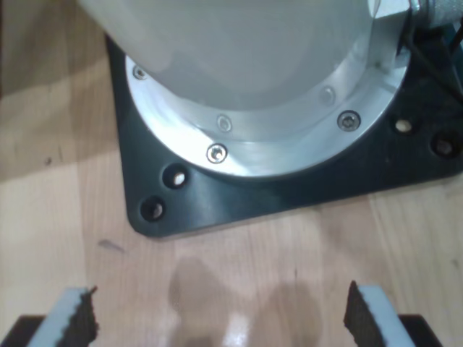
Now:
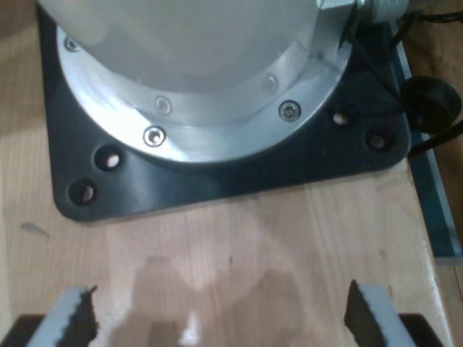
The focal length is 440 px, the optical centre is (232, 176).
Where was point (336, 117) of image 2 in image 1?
[398, 125]
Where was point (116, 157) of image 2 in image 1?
[182, 175]
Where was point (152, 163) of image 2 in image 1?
[215, 179]
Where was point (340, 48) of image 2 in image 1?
[398, 55]
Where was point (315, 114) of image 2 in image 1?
[376, 123]
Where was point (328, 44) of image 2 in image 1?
[385, 52]
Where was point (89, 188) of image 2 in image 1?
[158, 205]
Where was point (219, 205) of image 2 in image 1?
[282, 218]
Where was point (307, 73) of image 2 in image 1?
[365, 82]
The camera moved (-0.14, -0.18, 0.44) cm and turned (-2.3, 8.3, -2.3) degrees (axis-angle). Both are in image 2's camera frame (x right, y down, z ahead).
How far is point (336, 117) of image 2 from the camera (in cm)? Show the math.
In image 1: (398, 125)
Lens distortion: small
With the camera's turn undone = (398, 125) rotated by (2.3, -8.3, 2.3) degrees = (331, 115)
Parallax in x = 331 - 336 = -5 px, too small to triangulate
Depth by eye ≈ 18.3 cm
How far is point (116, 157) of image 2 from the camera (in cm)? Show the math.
In image 1: (182, 175)
Lens distortion: small
With the camera's turn undone = (182, 175) rotated by (2.3, -8.3, 2.3) degrees = (116, 154)
Parallax in y = 154 - 157 = -3 px, too small to triangulate
Depth by eye ≈ 18.8 cm
